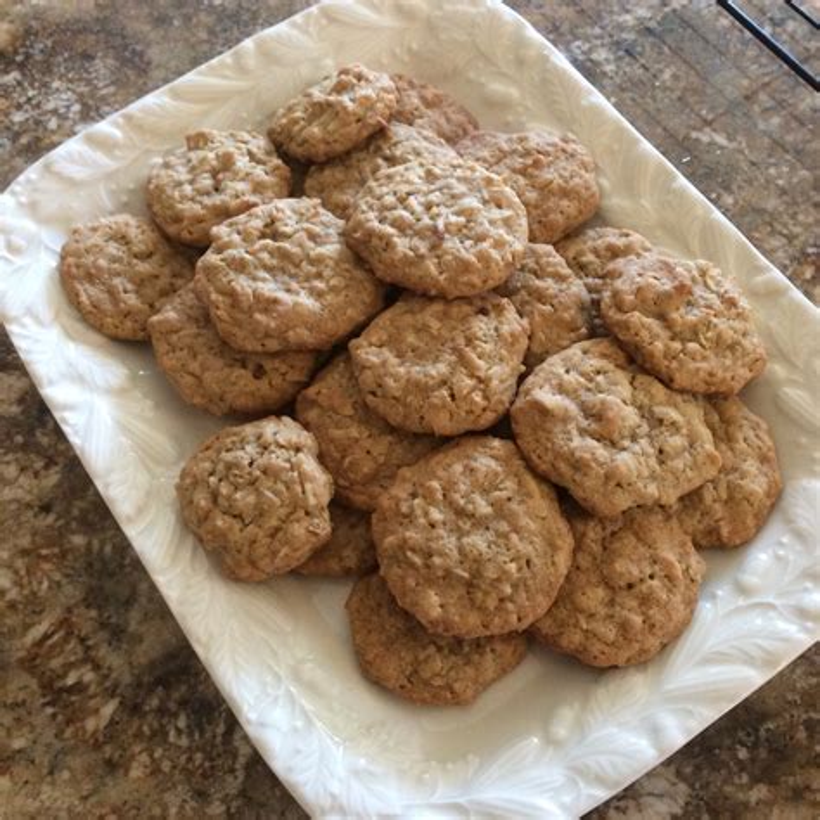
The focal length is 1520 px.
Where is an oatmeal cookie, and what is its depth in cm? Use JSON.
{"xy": [473, 540], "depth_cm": 50.6}
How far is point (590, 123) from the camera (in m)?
0.59
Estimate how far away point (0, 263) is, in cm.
55.6
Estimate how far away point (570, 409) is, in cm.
51.3
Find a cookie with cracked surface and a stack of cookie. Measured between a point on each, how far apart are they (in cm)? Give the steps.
Cookie with cracked surface: at (611, 429), depth ≈ 50.9 cm
Stack of cookie: at (440, 383), depth ≈ 51.7 cm
Offset in the image plane ≈ 5.9 cm
Depth offset = 51.7 - 50.9 = 0.8 cm
Distance = √(offset in the image plane² + depth offset²) = √(5.9² + 0.8²) = 6.0 cm
